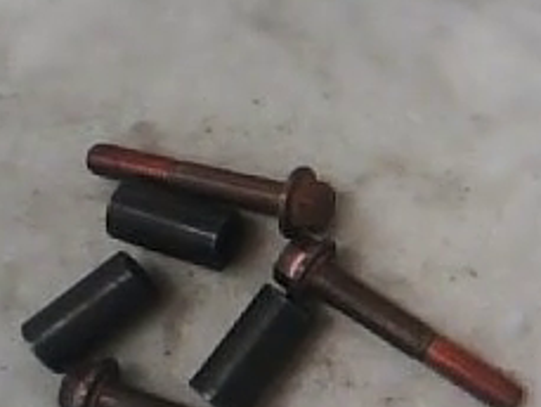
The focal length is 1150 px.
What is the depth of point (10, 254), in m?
0.335
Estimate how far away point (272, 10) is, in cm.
34.2
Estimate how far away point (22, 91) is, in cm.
34.7
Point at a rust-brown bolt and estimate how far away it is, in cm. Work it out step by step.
Position in the image: (305, 270)
Endpoints: (285, 252), (522, 389)
Size in pixels = √((522 − 285)² + (389 − 252)²) = 274 px
Real size ≈ 7.2 cm
Depth = focal length × real size ÷ size in pixels = 1150 × 7.2 ÷ 274 = 30.2 cm
